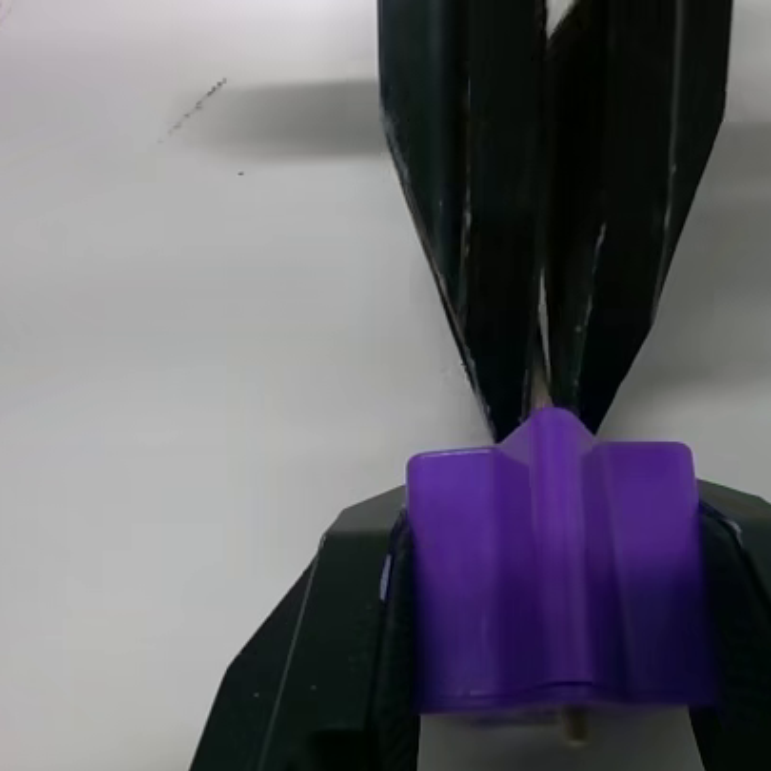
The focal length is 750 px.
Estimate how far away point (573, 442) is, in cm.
8.0
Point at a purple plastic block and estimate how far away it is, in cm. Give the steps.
Position in the image: (556, 533)
Opposite edges: (551, 408), (566, 704)
Apparent size = √((566 - 551)² + (704 - 408)²) = 296 px
Physical size ≈ 3.0 cm
Depth = focal length × physical size / apparent size = 750 × 3.0 / 296 = 7.6 cm
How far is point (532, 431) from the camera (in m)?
0.081
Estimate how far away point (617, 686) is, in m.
0.072
